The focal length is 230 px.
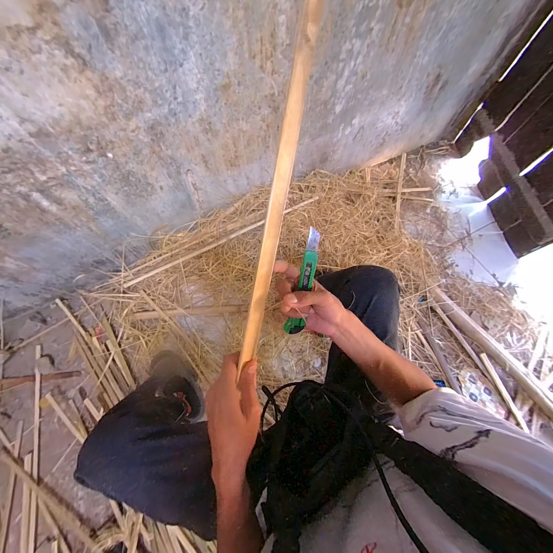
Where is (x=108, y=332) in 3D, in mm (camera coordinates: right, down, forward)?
(-699, 231, 963)

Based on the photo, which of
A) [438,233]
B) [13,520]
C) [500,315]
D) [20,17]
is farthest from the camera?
[438,233]

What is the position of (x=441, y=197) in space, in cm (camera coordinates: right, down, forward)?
(92.2, -44.2, 129.3)

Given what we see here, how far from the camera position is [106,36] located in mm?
476

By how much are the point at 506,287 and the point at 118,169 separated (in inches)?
63.32

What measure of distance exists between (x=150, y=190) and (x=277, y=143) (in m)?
0.500

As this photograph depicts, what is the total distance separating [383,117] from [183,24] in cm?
89.6

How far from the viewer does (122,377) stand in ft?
2.940

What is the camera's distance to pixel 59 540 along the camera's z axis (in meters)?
0.723

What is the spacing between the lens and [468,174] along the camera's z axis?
1285 mm

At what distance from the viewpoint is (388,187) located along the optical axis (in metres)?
1.192

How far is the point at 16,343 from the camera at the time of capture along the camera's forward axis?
94.0 centimetres

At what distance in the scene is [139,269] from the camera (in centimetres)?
102.9

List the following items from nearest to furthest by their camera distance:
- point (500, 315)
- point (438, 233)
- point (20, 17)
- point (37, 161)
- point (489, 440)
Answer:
1. point (489, 440)
2. point (20, 17)
3. point (37, 161)
4. point (500, 315)
5. point (438, 233)

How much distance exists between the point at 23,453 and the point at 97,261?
710 mm

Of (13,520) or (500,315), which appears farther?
(500,315)

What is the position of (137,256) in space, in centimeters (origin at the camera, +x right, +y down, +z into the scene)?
(-61.1, -8.6, 102.2)

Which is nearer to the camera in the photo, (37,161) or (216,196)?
(37,161)

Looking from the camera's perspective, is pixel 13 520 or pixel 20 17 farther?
pixel 13 520

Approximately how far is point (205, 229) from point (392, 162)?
1.118m

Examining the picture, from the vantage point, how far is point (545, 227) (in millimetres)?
1062

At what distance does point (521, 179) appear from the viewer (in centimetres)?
108.2

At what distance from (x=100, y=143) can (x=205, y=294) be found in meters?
0.627
